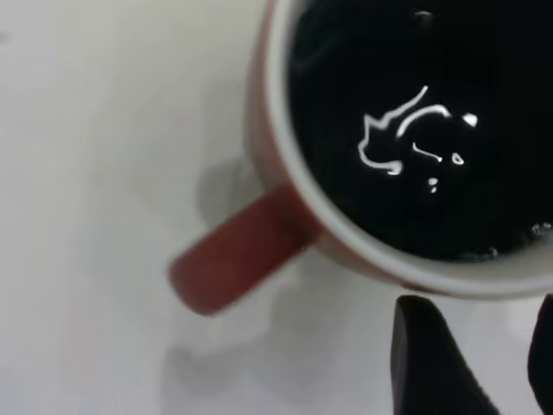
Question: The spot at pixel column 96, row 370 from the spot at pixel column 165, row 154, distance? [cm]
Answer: roughly 8.3 cm

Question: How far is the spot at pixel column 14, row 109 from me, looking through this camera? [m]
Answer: roughly 0.195 m

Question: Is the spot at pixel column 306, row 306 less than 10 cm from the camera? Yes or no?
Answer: no

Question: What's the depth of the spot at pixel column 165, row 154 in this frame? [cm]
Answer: roughly 19.4 cm

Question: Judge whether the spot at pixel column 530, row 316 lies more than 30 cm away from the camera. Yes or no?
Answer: no

